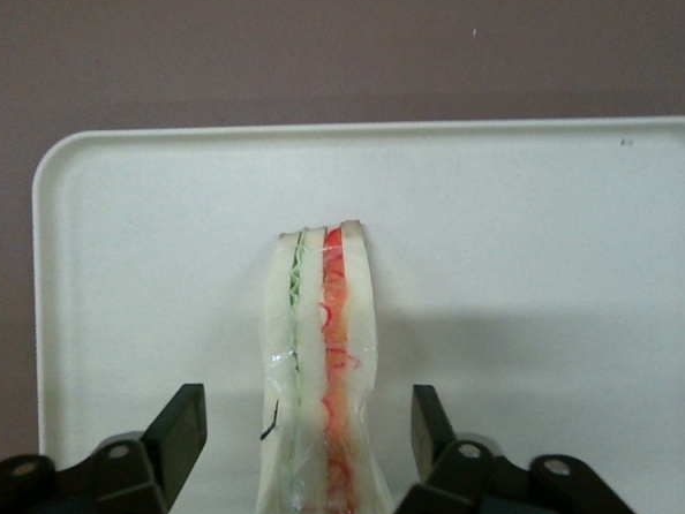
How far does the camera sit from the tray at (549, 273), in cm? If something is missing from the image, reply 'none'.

It's roughly 24.5 centimetres from the lens.

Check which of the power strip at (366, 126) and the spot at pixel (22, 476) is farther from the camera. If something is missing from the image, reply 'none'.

none

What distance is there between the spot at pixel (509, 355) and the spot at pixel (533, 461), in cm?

Estimated: 14.8 centimetres.

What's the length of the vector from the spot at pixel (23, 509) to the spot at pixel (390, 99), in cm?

~22.8 centimetres

